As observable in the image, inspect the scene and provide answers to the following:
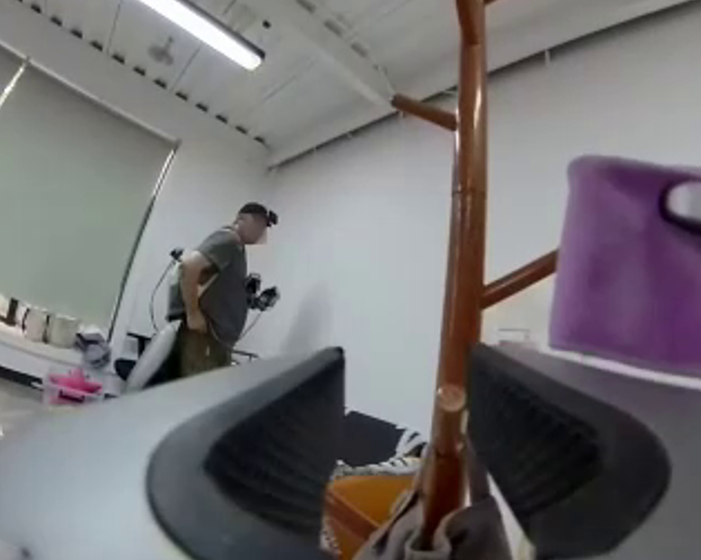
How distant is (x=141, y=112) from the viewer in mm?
2797

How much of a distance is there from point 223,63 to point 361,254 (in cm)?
191.5

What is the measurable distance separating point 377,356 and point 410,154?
1.32 meters

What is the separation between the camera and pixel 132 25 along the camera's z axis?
2.01 m

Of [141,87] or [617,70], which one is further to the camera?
[141,87]

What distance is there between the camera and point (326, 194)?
2748 millimetres

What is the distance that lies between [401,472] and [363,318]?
0.93 metres

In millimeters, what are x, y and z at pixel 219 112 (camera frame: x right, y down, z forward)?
(-1383, -1606, 3048)

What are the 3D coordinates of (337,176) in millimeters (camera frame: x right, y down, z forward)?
(-126, -846, 2700)

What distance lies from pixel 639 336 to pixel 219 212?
3644 mm

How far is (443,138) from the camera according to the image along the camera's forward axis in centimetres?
193.1

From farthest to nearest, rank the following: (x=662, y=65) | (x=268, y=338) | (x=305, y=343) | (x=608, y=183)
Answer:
(x=268, y=338) → (x=305, y=343) → (x=662, y=65) → (x=608, y=183)

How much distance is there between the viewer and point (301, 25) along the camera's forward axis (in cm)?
164.0

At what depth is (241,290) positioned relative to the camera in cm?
193.9

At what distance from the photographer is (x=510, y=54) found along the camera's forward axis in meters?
1.44

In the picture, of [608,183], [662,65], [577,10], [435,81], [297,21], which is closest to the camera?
[608,183]

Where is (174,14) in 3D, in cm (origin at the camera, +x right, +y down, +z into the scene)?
(-107.4, -139.8, 144.0)

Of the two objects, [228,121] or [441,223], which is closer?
[441,223]

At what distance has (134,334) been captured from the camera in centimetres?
297.6

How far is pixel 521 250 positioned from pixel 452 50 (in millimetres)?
1380

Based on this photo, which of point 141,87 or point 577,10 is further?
point 141,87

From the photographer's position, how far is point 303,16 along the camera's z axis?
5.357ft

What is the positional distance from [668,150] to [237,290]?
226.1cm
